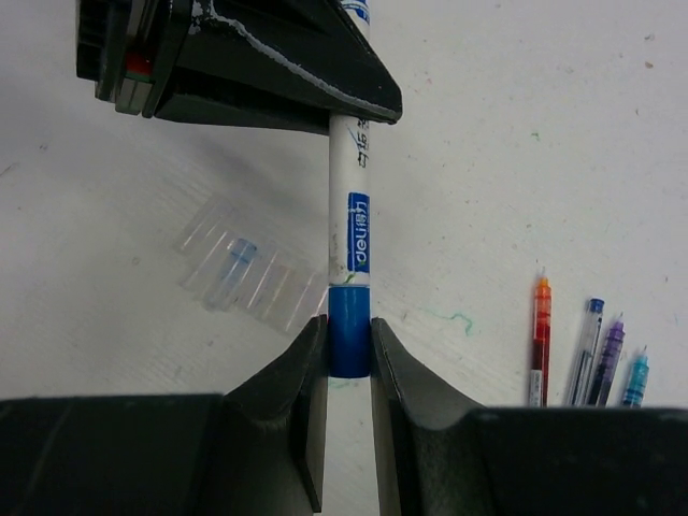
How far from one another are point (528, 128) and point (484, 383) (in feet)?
0.594

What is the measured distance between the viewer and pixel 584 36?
32.9 cm

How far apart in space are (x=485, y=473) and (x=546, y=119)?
32.5 cm

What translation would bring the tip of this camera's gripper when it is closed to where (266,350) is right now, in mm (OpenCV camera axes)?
(-48, 31, 91)

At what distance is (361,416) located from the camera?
0.237m

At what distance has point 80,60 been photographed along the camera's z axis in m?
0.126

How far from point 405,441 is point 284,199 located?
8.97 inches

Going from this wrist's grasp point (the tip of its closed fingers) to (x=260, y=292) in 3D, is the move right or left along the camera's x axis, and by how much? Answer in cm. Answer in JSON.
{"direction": "left", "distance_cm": 5.2}

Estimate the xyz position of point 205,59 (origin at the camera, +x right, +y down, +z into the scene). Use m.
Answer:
(-0.040, -0.057, 0.116)

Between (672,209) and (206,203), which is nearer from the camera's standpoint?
(206,203)

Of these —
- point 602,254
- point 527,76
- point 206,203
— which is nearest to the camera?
point 206,203

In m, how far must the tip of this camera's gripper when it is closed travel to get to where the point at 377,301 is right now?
0.107

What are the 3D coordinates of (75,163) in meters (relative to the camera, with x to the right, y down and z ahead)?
(-0.168, -0.061, 0.254)

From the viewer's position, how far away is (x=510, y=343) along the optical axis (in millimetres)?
259

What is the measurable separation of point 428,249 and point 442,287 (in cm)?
2.5

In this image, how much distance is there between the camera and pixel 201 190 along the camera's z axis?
25.9 centimetres

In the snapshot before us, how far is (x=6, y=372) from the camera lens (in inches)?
8.73

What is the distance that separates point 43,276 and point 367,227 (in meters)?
0.200

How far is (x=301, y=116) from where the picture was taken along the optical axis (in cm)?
15.5

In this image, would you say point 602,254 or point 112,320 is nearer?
point 112,320

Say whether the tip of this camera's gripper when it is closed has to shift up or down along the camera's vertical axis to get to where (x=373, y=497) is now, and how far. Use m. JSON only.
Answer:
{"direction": "down", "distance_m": 0.108}

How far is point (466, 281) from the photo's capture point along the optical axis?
0.265 metres

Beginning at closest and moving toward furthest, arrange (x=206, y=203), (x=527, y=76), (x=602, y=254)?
(x=206, y=203)
(x=602, y=254)
(x=527, y=76)

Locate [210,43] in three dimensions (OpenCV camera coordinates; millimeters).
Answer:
(-37, -58, 109)

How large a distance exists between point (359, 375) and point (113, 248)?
18.1 centimetres

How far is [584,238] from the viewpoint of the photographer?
283 millimetres

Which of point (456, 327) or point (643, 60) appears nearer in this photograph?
point (456, 327)
